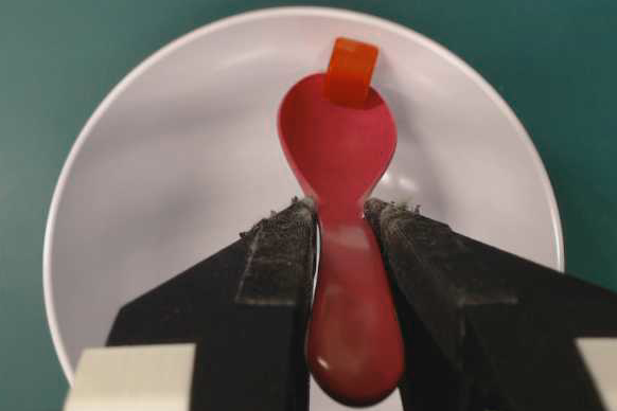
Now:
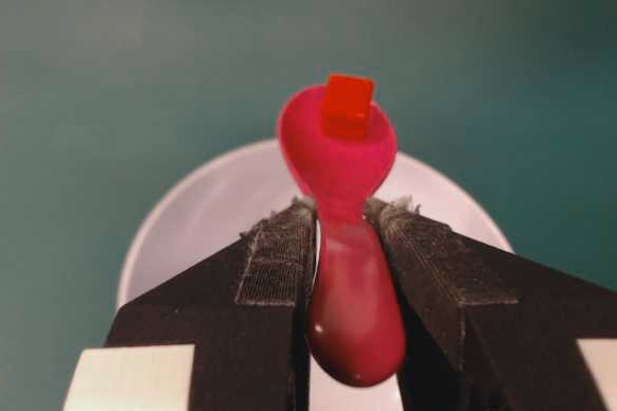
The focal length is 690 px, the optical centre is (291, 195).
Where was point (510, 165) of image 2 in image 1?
[572, 1]
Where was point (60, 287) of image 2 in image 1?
[9, 182]
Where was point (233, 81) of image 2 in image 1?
out of view
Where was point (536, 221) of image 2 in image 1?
[595, 83]
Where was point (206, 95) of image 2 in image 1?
out of view
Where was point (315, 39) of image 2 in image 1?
out of view
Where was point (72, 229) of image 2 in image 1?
[17, 106]
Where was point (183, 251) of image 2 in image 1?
[133, 166]
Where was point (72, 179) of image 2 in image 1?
[12, 37]
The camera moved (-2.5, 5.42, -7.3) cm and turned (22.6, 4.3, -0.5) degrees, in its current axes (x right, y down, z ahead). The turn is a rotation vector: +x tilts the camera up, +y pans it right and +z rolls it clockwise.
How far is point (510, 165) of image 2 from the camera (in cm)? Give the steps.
In image 1: (572, 1)
Lens distortion: small
Corrected for the turn = (572, 1) rotated by (-22.6, -4.3, 0.5) degrees = (506, 282)
Disparity in y = 282 - 165 = 117 px
Pixels from centre = 282 - 195 = 87 px
Depth = (focal length × move down - pixels from centre × move ahead) / disparity = (690 × 5.42 - 87 × (-7.3)) / 117 = (3739.8 - (-635.1)) / 117 = 4374.9 / 117 = 37.4 cm
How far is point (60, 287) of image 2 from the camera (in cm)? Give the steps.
In image 1: (9, 182)
Lens distortion: small
Corrected for the turn = (9, 182) rotated by (-22.6, -4.3, 0.5) degrees = (-79, 469)
Disparity in y = 469 - 287 = 182 px
Pixels from centre = 469 - 195 = 274 px
Depth = (focal length × move down - pixels from centre × move ahead) / disparity = (690 × 5.42 - 274 × (-7.3)) / 182 = (3739.8 - (-2000.2)) / 182 = 5740 / 182 = 31.5 cm
